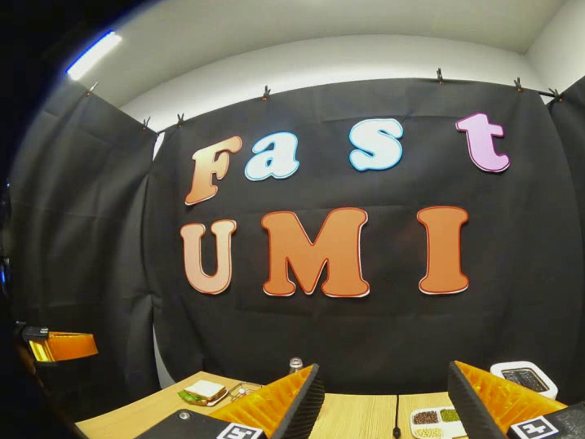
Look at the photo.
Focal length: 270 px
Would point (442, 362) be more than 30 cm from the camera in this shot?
Yep.
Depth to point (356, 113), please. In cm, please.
89.5 cm.
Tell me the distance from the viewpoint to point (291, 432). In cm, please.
7.3 cm.
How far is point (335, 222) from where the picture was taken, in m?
0.802 m.
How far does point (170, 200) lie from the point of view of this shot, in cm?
104.6 cm.
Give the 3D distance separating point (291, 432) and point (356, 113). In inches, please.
40.0 in.
